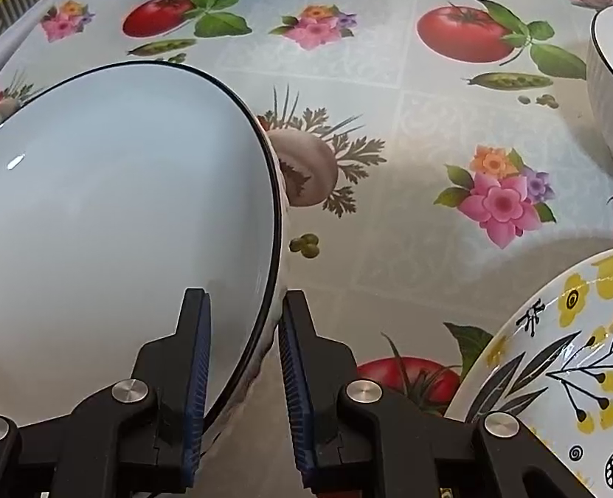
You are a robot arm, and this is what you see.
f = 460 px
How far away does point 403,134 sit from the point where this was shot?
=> 228 millimeters
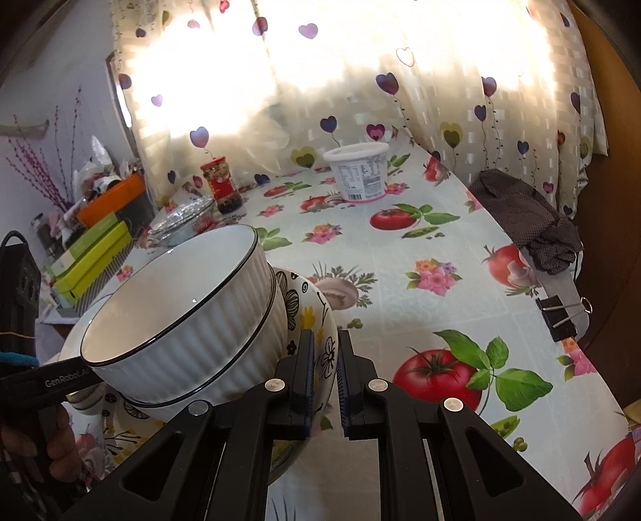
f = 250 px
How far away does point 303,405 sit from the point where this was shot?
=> 70 millimeters
